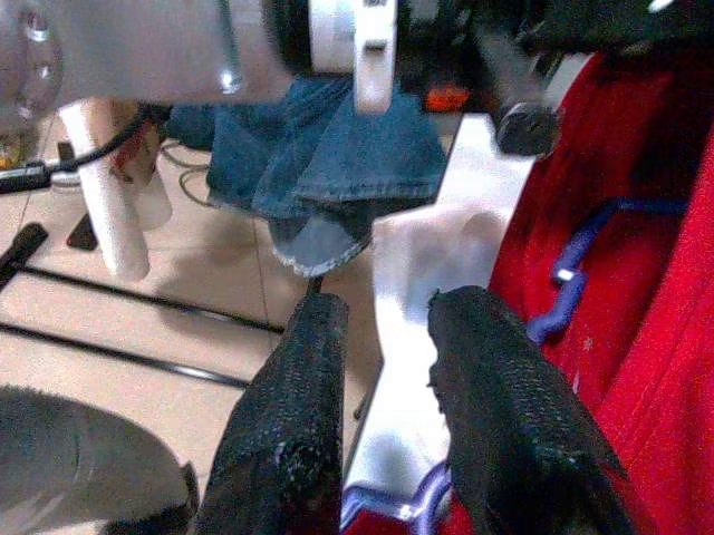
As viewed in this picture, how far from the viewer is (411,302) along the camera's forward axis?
0.708ft

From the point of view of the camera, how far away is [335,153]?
0.335 meters

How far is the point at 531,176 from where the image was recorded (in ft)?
0.675

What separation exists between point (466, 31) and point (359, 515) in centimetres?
15.3

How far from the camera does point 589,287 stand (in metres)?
0.175

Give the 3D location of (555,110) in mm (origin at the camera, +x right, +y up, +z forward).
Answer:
(42, 32, 94)

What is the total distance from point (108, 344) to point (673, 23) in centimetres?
101.1

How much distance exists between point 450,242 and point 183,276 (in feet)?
3.070

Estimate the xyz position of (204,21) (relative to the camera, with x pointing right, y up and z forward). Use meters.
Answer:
(-0.037, 0.060, 0.111)

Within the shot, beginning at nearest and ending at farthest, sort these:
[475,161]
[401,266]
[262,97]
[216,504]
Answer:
[216,504]
[262,97]
[401,266]
[475,161]

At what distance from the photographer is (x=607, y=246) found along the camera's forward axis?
179 mm

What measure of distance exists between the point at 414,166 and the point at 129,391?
77.3cm

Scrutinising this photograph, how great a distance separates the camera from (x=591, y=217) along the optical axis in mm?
186

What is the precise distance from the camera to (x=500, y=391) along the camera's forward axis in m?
0.065

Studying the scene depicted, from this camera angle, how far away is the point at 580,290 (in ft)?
0.561

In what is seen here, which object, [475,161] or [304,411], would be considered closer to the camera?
[304,411]

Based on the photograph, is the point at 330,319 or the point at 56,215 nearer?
the point at 330,319

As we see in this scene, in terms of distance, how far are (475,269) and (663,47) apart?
0.422 feet

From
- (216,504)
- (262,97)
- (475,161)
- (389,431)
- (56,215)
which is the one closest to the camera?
(216,504)

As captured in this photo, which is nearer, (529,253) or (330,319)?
(330,319)

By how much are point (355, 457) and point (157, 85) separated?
0.459 ft

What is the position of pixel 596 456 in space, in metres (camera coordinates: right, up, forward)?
(0.031, -0.024, 0.057)

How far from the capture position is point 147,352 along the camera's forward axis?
917 millimetres
